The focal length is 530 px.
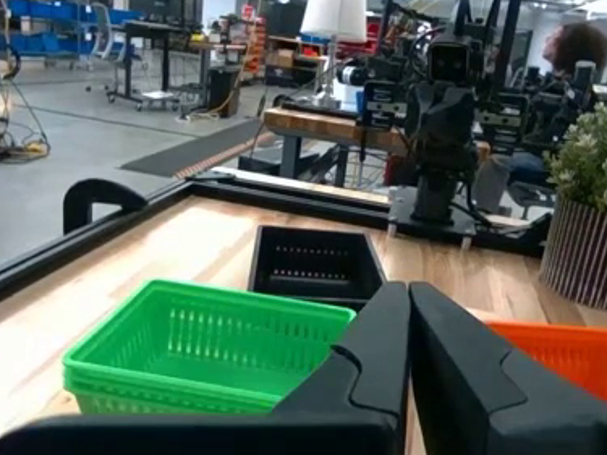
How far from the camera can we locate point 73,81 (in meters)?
5.69

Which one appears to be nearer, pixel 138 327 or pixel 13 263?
pixel 138 327

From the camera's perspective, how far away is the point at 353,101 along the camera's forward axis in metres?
2.16

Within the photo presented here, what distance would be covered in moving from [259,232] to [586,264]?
37.1cm

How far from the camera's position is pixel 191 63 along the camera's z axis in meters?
5.55

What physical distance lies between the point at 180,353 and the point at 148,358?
31 millimetres

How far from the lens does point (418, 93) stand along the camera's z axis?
0.65 m

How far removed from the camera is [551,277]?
2.018ft

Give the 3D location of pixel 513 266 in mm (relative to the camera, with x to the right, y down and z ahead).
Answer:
(281, 52, 674)

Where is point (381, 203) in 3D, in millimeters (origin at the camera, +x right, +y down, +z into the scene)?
(127, -39, 843)

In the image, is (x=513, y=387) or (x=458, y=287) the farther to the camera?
(x=458, y=287)

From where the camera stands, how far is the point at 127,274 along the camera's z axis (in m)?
0.56

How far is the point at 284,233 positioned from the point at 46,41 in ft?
17.30

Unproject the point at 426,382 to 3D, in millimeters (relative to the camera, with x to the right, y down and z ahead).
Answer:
(20, 25, 83)

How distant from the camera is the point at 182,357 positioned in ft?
1.35

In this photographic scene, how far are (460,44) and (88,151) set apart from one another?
3.87 meters

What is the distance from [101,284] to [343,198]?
1.360 ft

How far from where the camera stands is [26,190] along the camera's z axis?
3.21 meters

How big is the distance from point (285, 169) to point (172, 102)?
3.79m

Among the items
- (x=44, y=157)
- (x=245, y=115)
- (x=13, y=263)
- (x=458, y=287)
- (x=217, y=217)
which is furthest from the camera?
(x=245, y=115)

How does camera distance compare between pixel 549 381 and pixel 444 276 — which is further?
pixel 444 276

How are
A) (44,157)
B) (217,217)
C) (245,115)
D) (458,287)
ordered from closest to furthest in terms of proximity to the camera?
(458,287) → (217,217) → (44,157) → (245,115)

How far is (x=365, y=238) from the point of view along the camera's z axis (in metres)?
0.53
